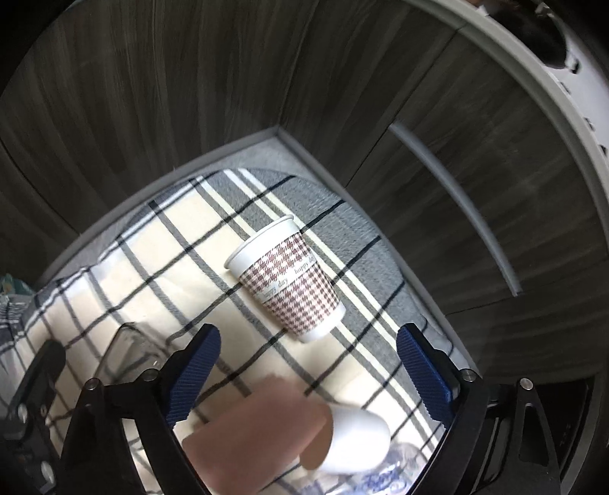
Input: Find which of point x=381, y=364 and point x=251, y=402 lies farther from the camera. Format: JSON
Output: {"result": "point x=381, y=364"}
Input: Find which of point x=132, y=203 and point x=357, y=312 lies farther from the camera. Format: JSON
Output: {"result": "point x=132, y=203"}
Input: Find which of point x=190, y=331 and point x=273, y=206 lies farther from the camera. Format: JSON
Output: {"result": "point x=273, y=206"}
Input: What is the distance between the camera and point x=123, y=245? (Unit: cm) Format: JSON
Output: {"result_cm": 19.5}
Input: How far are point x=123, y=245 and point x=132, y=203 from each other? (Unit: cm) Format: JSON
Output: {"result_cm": 60.5}
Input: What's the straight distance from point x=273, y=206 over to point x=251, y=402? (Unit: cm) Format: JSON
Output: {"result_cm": 20.2}
